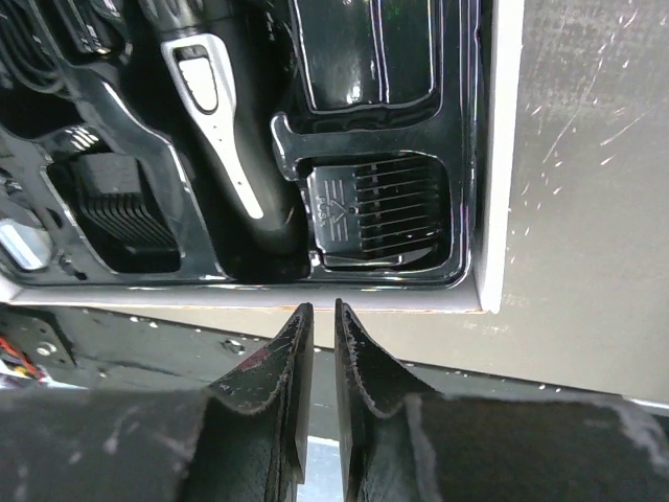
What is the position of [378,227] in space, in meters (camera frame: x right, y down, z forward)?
(0.018, -0.011, 0.165)

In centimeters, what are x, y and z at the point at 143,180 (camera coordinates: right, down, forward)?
(-8.4, -3.3, 18.0)

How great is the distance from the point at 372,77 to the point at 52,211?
16.5cm

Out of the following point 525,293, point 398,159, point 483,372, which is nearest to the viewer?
point 398,159

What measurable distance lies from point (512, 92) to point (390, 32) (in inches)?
1.68

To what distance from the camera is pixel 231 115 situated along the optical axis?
0.487 ft

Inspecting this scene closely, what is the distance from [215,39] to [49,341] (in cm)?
34.3

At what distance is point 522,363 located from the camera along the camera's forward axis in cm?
26.6

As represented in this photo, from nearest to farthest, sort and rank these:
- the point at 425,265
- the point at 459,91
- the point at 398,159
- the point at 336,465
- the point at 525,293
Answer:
1. the point at 459,91
2. the point at 398,159
3. the point at 425,265
4. the point at 525,293
5. the point at 336,465

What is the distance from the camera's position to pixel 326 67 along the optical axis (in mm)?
138

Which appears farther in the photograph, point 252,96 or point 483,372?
point 483,372

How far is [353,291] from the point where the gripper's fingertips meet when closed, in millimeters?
35

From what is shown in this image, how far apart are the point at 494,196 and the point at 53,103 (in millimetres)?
188

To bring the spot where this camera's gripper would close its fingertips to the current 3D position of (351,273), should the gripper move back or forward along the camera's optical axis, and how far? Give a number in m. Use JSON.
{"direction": "forward", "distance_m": 0.031}

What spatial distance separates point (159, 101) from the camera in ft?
0.516

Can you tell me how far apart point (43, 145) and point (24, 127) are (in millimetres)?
11

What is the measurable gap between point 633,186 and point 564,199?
0.092ft

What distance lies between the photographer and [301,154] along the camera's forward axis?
15.1 centimetres

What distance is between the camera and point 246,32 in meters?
0.137

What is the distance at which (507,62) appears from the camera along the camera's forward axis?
0.363 ft

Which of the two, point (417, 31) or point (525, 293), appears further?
point (525, 293)

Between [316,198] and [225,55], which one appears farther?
[316,198]

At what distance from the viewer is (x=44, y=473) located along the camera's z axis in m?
0.030

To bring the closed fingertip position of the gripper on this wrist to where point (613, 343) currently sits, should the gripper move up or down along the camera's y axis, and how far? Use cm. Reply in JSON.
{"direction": "down", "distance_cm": 3.3}

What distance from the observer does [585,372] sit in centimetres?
26.0

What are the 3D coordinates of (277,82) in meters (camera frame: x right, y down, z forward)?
(-0.021, -0.063, 0.149)

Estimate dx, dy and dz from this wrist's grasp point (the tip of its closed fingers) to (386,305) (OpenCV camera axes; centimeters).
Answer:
(2.6, 0.2, 2.9)
